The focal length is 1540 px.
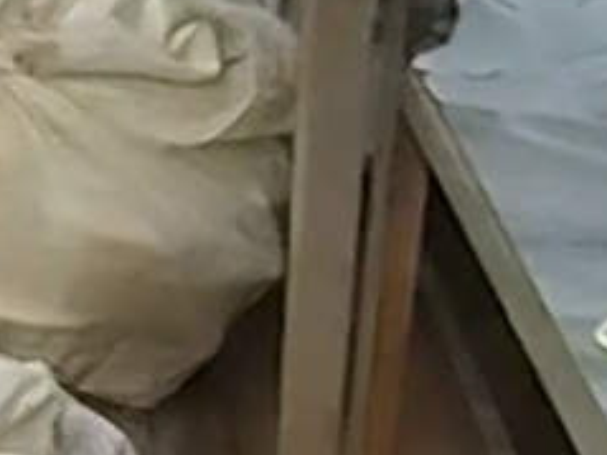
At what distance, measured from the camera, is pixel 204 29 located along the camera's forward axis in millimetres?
1608

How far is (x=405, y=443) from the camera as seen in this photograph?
1.851m

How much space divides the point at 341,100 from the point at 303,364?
0.196 m

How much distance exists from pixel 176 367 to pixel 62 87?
30.8 centimetres

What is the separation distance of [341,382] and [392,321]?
5.6 cm

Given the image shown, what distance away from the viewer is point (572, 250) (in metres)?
0.735

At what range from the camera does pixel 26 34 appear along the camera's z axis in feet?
5.055

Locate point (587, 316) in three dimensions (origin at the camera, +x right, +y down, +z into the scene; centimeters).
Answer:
(13.0, 4.1, 70.4)

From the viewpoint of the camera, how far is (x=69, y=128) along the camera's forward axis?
1.535 metres

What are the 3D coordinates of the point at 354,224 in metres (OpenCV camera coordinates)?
(0.033, -0.001, 0.999)

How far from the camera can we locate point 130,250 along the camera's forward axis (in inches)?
55.33

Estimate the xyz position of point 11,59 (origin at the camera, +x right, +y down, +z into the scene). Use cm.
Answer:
(-29.1, -16.6, 153.7)

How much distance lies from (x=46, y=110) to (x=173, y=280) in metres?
0.236

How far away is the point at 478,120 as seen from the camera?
2.705ft

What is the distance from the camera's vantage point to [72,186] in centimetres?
152.7

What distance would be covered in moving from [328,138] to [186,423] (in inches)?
32.46

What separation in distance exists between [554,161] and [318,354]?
300mm

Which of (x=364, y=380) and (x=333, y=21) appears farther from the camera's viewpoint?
(x=364, y=380)

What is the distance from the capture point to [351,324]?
102.9cm
